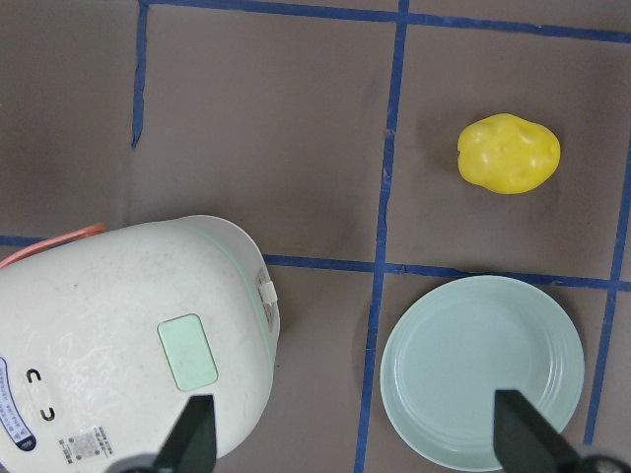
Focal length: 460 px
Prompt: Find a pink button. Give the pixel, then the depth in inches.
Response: I don't see the pink button anywhere in the frame.

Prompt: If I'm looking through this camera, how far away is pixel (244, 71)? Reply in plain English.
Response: The camera's distance to pixel (244, 71) comes out to 17.1in.

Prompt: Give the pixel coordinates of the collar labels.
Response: I don't see any collar labels in this image.

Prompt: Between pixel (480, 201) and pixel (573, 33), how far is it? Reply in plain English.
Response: Taking depth into account, pixel (573, 33) and pixel (480, 201) are 7.1in apart.

